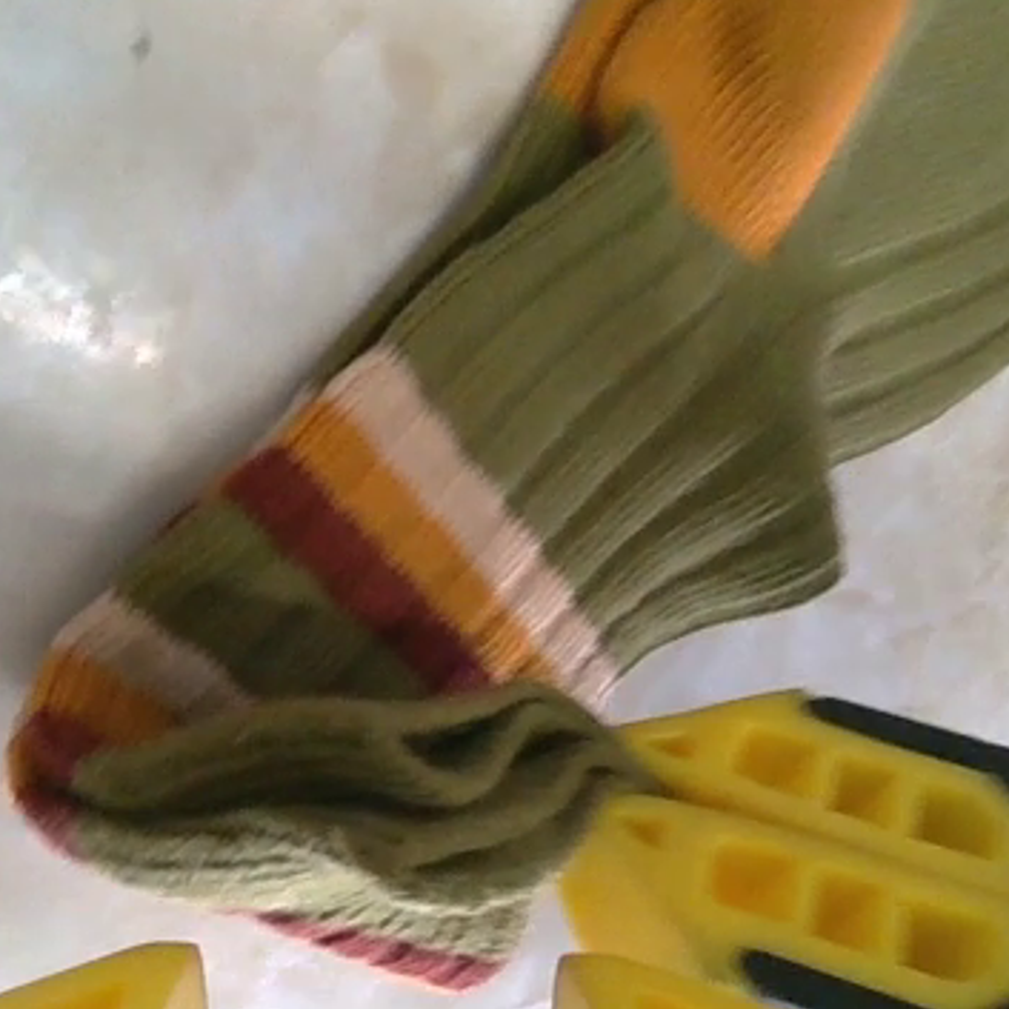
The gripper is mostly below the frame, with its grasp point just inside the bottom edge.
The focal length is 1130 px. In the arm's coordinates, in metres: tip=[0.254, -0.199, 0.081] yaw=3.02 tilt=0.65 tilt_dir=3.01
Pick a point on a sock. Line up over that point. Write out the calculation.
Sock: pixel (564, 447)
Spot straight below the gripper: (96, 712)
Offset right in the picture ≈ 0.073 m
Offset up in the picture ≈ 0.019 m
Picture right, in the arm's axes = (cos(yaw), sin(yaw)) = (cos(3.02), sin(3.02)) = (-0.993, 0.121)
Picture up, in the arm's axes = (-sin(yaw), cos(yaw)) = (-0.121, -0.993)
Move = offset right * picture right + offset up * picture up = 0.073 * (-0.993, 0.121) + 0.019 * (-0.121, -0.993) = (-0.075, -0.010) m
Target = tip + move = (0.254, -0.199) + (-0.075, -0.010) = (0.179, -0.209) m
Distance to move = sqrt((-0.075)^2 + (-0.010)^2) = 0.076 m
Lined up already (within 0.02 m)? 0.076 >= 0.02, so no
